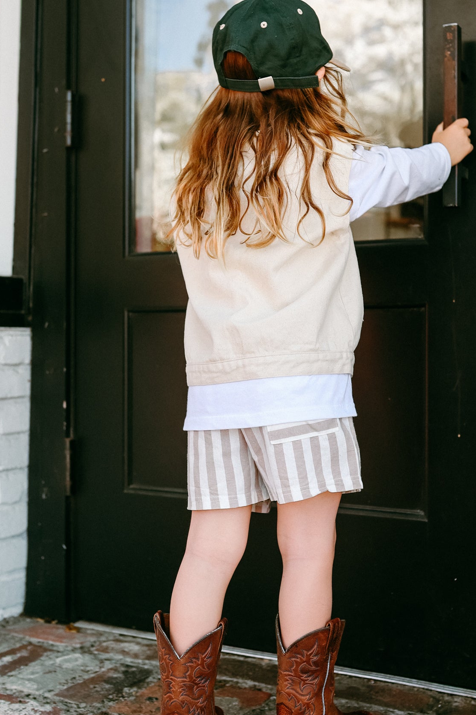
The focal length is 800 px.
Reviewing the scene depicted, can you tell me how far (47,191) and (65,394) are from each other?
1.93 feet

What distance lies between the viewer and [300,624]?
1.46 m

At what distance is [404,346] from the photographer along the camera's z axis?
186 cm

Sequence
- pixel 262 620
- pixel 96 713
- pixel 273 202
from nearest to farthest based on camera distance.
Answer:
pixel 273 202
pixel 96 713
pixel 262 620

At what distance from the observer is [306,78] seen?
1.40 meters

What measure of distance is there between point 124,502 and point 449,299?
105cm

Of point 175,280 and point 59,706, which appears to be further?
point 175,280

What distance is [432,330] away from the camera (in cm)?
183

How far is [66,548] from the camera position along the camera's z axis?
2304 millimetres

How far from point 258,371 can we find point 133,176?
103cm

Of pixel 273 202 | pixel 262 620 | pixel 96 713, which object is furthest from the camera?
pixel 262 620

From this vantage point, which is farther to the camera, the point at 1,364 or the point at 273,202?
the point at 1,364

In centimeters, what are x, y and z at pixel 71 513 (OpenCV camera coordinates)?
(-48, 45, 231)

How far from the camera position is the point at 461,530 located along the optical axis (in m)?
1.81

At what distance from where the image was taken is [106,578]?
2.26 meters

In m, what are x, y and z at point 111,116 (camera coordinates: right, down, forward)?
(-0.35, -0.68, 2.22)

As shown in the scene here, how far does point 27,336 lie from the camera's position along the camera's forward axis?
7.69ft

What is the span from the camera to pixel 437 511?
1.83m

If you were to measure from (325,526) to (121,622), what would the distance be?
3.23 ft

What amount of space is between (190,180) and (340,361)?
1.43 feet

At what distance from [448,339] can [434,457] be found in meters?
0.27

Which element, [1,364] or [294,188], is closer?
[294,188]

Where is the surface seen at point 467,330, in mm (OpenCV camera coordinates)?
(517, -61, 1789)
